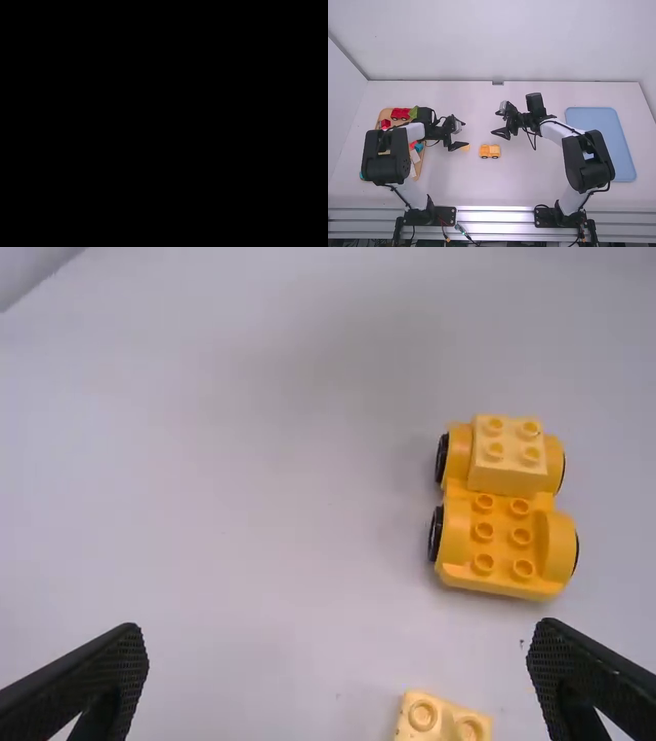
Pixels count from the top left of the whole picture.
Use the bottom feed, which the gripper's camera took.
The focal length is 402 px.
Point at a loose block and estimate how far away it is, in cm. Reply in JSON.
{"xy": [441, 721], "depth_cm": 14.0}
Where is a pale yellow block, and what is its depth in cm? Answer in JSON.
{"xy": [508, 459], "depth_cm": 18.3}
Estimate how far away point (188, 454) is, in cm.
24.7
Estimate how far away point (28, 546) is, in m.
0.214
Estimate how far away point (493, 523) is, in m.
0.185
